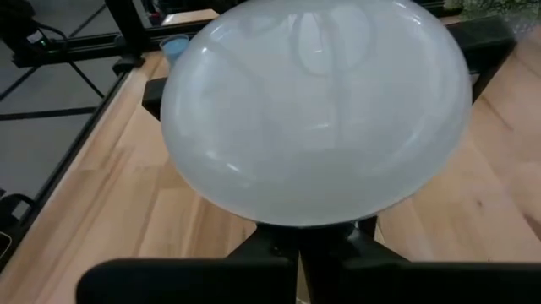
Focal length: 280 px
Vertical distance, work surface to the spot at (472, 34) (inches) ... 7
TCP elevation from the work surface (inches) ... 6
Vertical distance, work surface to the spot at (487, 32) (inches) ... 7
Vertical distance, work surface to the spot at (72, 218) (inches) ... 0
